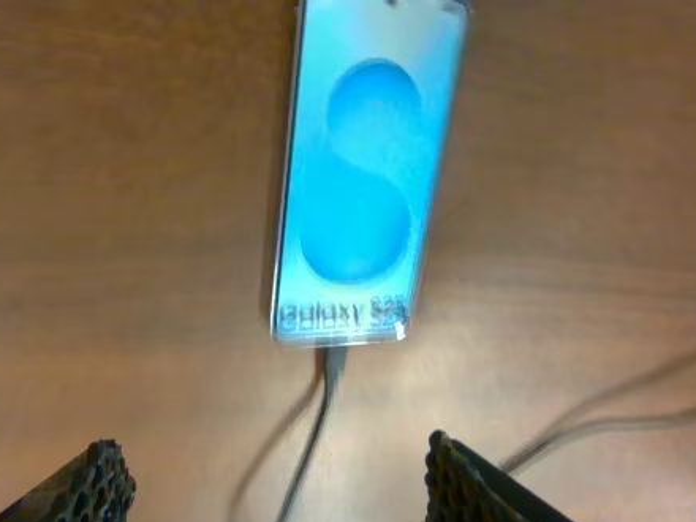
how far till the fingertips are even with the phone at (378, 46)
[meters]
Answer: Roughly 0.142 meters.
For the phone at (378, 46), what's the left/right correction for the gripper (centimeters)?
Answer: 3.7 centimeters right.
